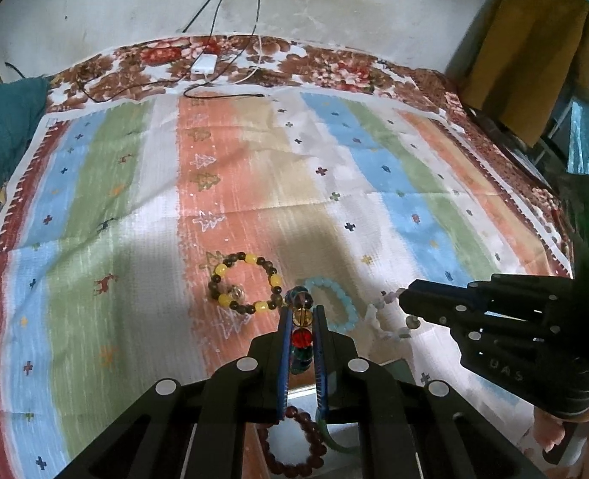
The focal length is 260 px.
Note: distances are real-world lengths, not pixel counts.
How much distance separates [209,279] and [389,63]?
1.15 meters

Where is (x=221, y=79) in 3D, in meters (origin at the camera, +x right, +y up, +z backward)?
(-0.203, 0.443, -0.605)

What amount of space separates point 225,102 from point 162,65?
1.111 ft

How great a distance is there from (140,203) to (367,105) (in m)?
0.68

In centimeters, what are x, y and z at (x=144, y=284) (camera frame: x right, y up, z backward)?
(-16.9, -4.9, -25.5)

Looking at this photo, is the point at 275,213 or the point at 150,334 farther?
the point at 275,213

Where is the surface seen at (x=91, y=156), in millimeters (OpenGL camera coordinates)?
(-371, 156, -353)

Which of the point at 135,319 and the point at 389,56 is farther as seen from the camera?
the point at 389,56

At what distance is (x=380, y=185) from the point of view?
44.1 centimetres

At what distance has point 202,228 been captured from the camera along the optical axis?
318 mm

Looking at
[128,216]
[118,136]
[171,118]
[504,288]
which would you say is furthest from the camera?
[171,118]

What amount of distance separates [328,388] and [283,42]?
100.3 cm

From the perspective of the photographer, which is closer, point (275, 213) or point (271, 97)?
point (275, 213)

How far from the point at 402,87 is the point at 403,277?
881mm

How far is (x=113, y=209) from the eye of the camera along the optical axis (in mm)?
296

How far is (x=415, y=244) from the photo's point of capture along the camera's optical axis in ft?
1.25

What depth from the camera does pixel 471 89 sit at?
0.85 metres

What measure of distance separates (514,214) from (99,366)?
3.087ft

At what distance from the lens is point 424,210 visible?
43.8 centimetres

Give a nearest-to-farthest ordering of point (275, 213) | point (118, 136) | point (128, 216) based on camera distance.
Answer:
1. point (128, 216)
2. point (275, 213)
3. point (118, 136)

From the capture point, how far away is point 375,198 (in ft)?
1.36

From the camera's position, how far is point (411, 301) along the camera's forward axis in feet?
0.52

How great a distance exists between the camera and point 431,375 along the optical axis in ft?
0.81
